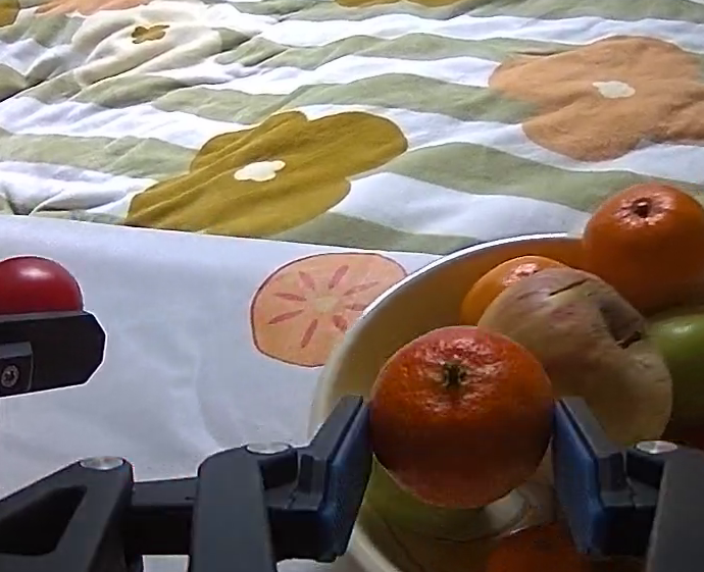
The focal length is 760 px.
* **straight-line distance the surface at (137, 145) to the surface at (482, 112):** 17.0 inches
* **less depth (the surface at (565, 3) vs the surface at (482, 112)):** the surface at (482, 112)
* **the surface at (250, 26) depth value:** 43.8 inches
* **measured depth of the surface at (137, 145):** 36.5 inches
